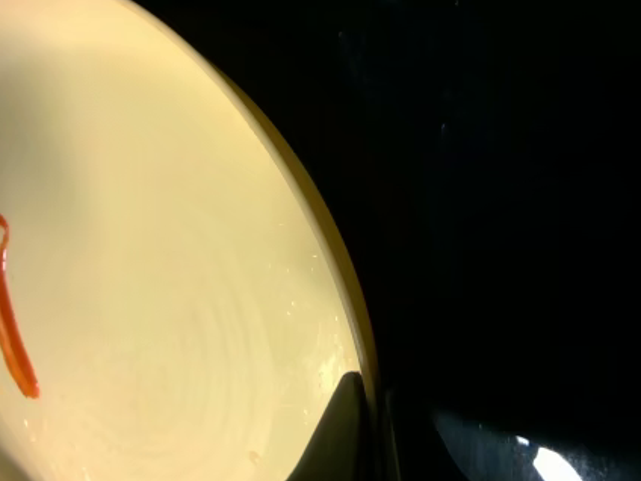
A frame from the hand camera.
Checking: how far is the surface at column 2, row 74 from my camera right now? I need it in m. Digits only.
0.137

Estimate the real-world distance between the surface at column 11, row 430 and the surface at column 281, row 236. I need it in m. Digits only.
0.136

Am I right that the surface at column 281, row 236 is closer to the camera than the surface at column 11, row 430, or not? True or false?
true

